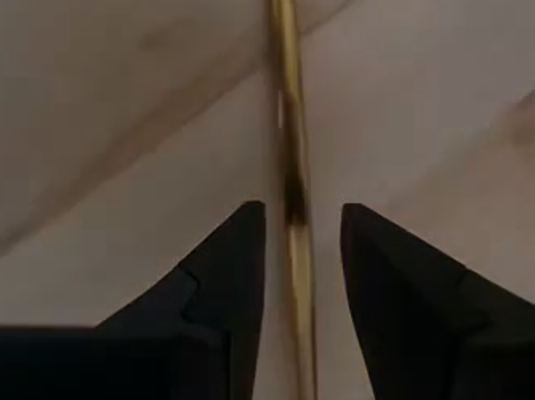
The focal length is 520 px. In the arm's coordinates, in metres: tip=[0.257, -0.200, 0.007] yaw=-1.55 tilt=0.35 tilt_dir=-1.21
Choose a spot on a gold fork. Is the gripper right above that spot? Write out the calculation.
Gold fork: pixel (284, 87)
Where the gripper would land: (283, 203)
Gap right in the image ≈ 0.001 m
Gap up in the image ≈ 0.028 m
Image right, in the arm's axes = (cos(yaw), sin(yaw)) = (cos(-1.55), sin(-1.55)) = (0.021, -1.000)
Image up, in the arm's axes = (-sin(yaw), cos(yaw)) = (1.000, 0.021)
Move = gap right · image right + gap up · image up = 0.001 · (0.021, -1.000) + 0.028 · (1.000, 0.021) = (0.028, 0.000) m
New position = tip + move = (0.257, -0.200) + (0.028, 0.000) = (0.285, -0.200) m
Distance to move = √(0.028² + 0.000²) = 0.028 m
Lined up (within 0.02 m)? 0.028 ≥ 0.02, so no
